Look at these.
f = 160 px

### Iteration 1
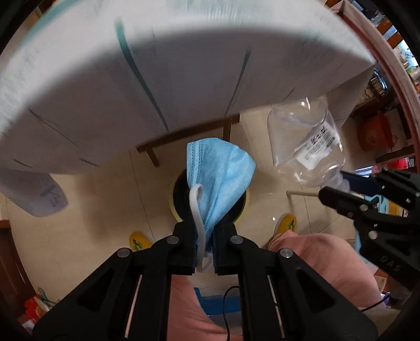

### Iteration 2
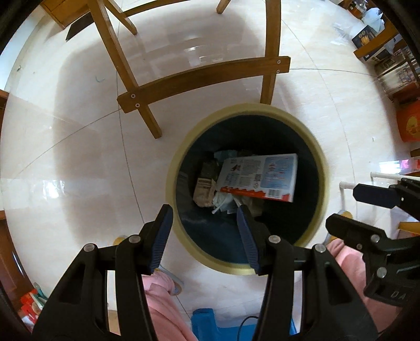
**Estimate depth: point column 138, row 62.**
508 millimeters

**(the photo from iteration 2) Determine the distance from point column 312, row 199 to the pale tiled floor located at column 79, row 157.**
771 millimeters

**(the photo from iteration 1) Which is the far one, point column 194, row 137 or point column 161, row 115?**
Point column 194, row 137

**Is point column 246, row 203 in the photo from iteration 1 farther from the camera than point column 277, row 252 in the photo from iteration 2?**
Yes

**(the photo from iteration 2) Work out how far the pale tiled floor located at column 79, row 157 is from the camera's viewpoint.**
508 millimeters

